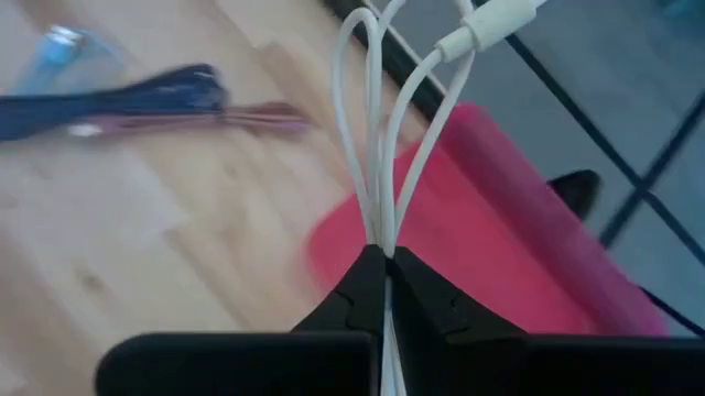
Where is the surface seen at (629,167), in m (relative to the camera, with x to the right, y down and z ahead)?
(1.240, -0.148, 1.596)

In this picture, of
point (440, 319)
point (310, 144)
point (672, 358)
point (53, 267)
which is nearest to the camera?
point (672, 358)

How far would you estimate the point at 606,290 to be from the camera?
0.317 metres

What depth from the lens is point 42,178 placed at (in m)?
0.247

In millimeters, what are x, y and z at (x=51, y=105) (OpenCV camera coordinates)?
(-205, -65, 242)

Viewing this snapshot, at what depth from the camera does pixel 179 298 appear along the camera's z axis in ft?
0.819

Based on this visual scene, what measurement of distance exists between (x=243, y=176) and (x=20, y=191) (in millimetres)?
146

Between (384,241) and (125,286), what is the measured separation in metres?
0.221

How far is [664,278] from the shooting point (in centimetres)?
148.3

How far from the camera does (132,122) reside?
257 millimetres

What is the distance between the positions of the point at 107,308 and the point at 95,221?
61 millimetres

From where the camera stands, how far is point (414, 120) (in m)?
0.337

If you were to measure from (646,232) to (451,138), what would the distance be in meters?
1.674

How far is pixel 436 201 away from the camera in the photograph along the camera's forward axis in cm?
32.8

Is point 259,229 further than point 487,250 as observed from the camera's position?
No

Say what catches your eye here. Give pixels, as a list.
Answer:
- white cable [387, 165]

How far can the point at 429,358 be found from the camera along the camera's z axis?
2.60 inches

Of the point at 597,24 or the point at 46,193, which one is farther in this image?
the point at 597,24
